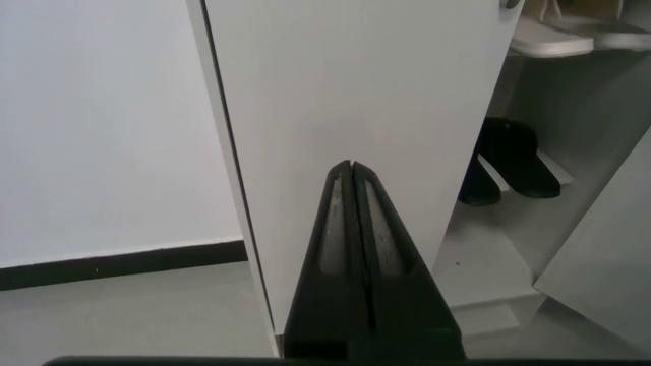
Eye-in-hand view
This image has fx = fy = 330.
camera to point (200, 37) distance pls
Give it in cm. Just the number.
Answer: 20.7
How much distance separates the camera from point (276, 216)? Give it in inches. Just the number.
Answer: 12.7
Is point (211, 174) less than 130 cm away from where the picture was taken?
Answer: yes
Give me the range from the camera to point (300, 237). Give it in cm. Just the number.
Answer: 34.9
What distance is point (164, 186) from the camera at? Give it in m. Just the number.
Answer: 0.622
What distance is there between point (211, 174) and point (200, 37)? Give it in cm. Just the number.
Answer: 44.1
